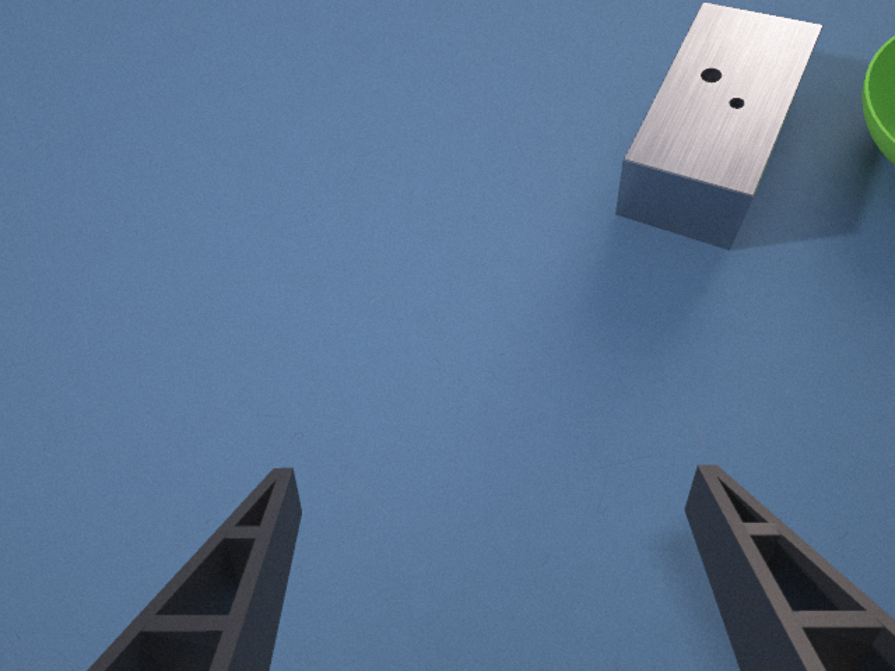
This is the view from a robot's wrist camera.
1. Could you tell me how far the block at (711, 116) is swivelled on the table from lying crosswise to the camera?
62 degrees
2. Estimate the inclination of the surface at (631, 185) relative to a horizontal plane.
90 degrees
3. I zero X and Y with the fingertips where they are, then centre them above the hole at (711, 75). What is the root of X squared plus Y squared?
18 centimeters
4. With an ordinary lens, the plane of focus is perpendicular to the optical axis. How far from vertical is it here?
63 degrees
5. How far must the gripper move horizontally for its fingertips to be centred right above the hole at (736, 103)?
17 centimeters
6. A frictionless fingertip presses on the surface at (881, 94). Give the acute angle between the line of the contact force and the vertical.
50 degrees
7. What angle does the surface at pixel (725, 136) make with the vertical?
90 degrees
